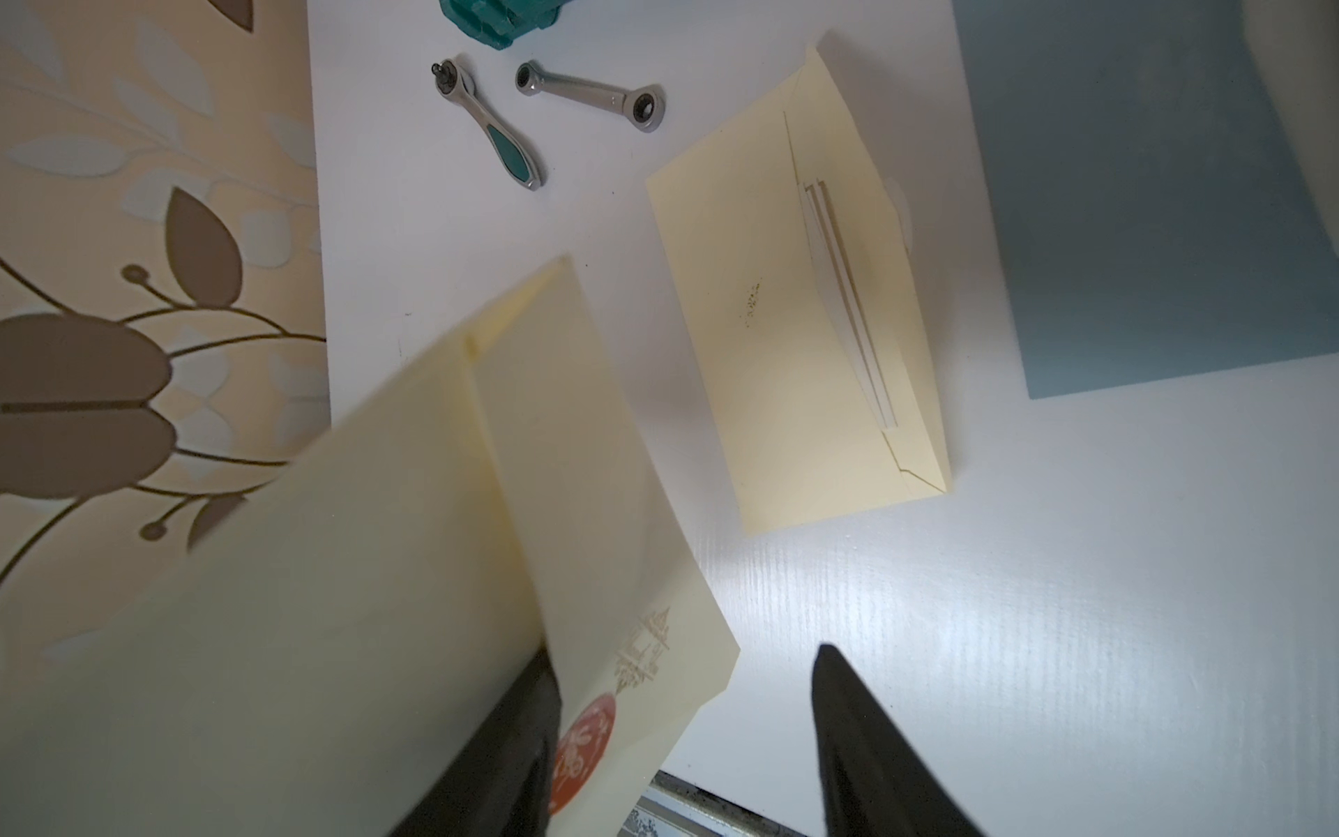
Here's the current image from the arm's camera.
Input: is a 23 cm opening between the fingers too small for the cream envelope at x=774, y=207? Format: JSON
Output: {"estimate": false}
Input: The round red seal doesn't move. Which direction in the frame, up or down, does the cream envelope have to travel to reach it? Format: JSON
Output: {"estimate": "down"}
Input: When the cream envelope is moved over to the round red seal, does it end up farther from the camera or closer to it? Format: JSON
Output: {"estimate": "closer"}
